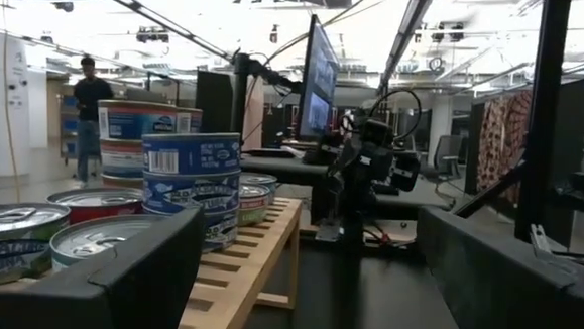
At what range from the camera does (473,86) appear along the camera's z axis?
507.0cm

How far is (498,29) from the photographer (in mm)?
4827

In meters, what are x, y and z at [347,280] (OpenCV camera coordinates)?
(0.102, 0.214, 0.609)

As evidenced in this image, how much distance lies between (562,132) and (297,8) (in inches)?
142.20

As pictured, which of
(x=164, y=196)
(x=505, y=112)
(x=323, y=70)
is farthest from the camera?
(x=505, y=112)

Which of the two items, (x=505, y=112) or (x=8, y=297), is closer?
(x=8, y=297)

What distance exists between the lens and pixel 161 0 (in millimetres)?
4252

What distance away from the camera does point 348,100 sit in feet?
16.886

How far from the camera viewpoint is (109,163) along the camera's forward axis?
34.9cm

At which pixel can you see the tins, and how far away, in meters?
(190,183), 0.253 meters

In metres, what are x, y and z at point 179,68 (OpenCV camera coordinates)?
(-1.881, -1.600, 5.355)

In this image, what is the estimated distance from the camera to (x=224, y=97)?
3.703 meters

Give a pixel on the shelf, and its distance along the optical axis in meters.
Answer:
(251, 250), 0.280 meters

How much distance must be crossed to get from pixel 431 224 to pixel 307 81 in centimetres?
105.6

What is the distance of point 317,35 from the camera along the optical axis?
115.1 centimetres

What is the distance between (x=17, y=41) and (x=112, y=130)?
640.4 cm

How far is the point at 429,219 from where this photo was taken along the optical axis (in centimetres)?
10.2

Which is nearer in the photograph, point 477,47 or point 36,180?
point 36,180

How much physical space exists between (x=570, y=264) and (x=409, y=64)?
5.579 m
